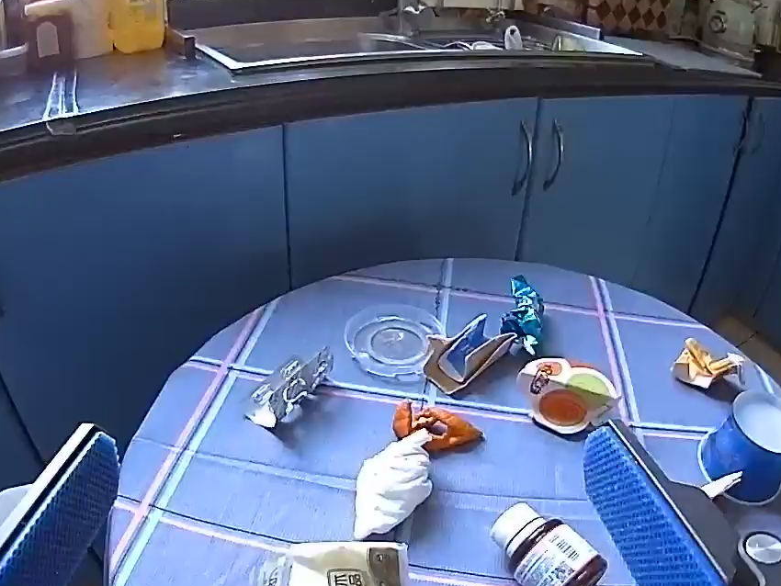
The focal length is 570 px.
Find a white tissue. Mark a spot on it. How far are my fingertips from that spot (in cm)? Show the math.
Where the fingertips would meet: pixel (349, 426), depth ≈ 13.1 cm
White tissue: pixel (395, 484), depth ≈ 33.8 cm
Forward = object depth − fingertip depth = 33.8 − 13.1 = 20.7 cm
Right of the fingertips ≈ 2.9 cm
Down from the fingertips ≈ 9.4 cm
Straight-line distance = √(forward² + right² + down²) = √(20.7² + 2.9² + 9.4²) = 22.9 cm
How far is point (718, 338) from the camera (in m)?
0.500
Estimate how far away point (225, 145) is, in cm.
56.3
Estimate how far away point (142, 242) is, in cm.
57.2
